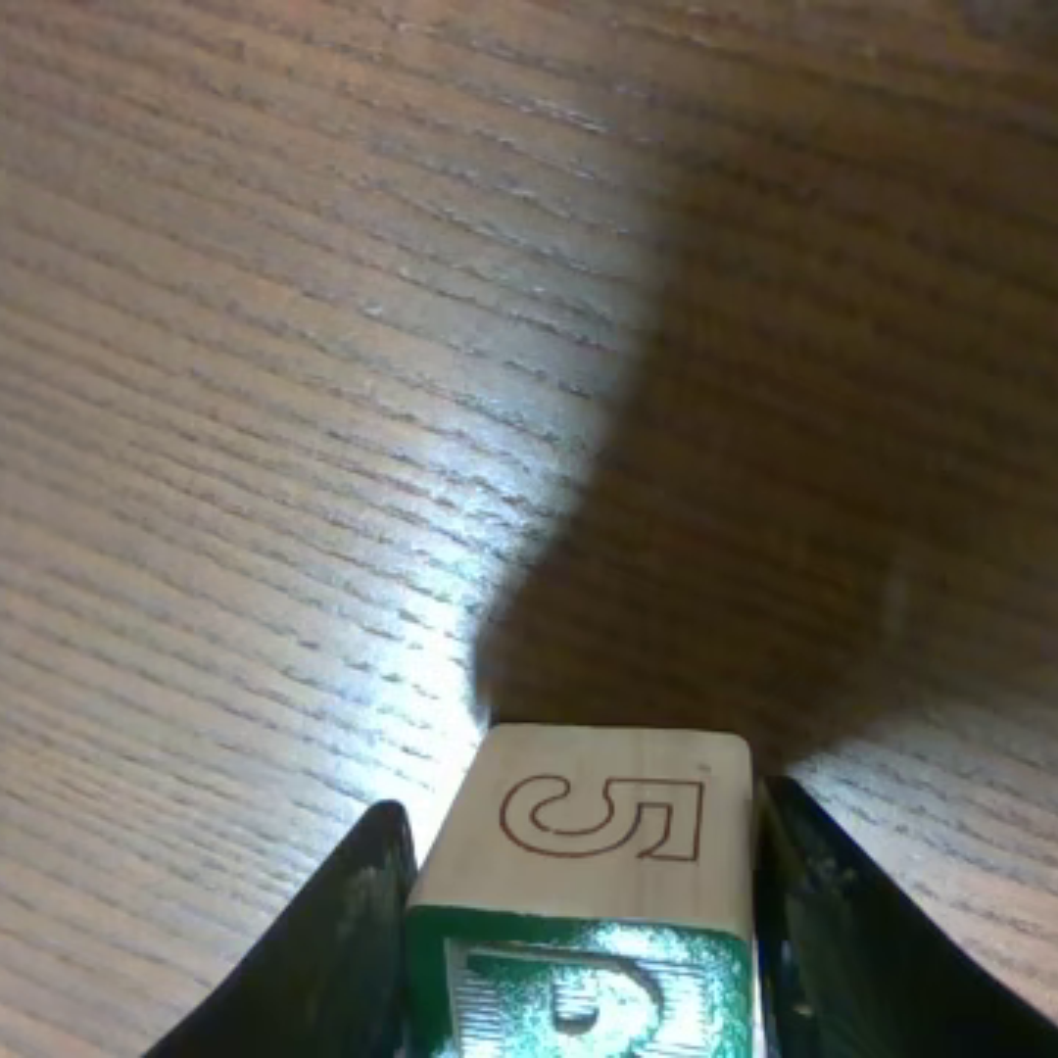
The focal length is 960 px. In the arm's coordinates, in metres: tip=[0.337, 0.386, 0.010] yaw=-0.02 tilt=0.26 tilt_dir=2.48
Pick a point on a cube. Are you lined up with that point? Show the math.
Cube: at (580, 909)
Spot straight below the gripper: (559, 874)
Error right in the image ≈ 0.005 m
Error up in the image ≈ 0.008 m (as if seen from straight overhead; perspective puts the point's pixel below the landing spot)
Image right, in the arm's axes = (cos(yaw), sin(yaw)) = (cos(-0.02), sin(-0.02)) = (1.000, -0.020)
Image up, in the arm's axes = (-sin(yaw), cos(yaw)) = (0.020, 1.000)
Move = error right × image right + error up × image up = 0.005 × (1.000, -0.020) + 0.008 × (0.020, 1.000) = (0.005, 0.008) m
Target = tip + move = (0.337, 0.386) + (0.005, 0.008) = (0.342, 0.394) m
Distance to move = √(0.005² + 0.008²) = 0.009 m
Lined up (within 0.02 m)? 0.009 < 0.02, so yes
